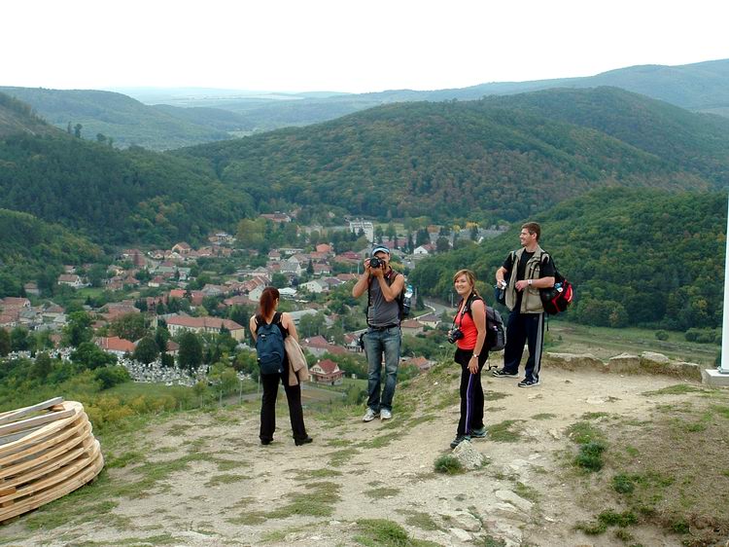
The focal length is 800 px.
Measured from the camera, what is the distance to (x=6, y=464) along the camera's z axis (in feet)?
18.6

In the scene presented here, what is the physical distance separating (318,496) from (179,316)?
1474 inches

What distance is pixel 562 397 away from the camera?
24.2ft

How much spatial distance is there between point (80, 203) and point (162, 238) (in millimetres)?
7595

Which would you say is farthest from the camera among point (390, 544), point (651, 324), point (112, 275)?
point (112, 275)

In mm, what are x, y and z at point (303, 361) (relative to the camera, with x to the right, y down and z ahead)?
(-522, 755, 6852)

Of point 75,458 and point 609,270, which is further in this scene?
point 609,270

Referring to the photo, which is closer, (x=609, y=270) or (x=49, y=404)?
(x=49, y=404)

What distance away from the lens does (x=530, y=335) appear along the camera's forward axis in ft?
24.6

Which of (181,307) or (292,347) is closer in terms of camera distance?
(292,347)

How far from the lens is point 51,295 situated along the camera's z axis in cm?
4972

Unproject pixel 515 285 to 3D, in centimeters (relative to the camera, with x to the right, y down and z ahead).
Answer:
(138, 11, 731)

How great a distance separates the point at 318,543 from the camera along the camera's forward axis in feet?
14.1

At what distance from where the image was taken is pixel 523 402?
728cm

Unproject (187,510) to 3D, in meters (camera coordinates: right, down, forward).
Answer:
(-1.17, 1.56, 5.27)

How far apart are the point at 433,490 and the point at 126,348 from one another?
2912 centimetres

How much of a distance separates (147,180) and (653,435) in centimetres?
7346

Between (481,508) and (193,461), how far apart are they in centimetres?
263

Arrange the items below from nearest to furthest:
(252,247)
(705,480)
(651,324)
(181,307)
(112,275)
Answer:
(705,480) → (651,324) → (181,307) → (112,275) → (252,247)

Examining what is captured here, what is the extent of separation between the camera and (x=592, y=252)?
3150cm

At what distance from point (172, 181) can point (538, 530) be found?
7583cm

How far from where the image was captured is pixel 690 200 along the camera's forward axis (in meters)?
33.0

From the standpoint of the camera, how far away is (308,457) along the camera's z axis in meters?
6.56
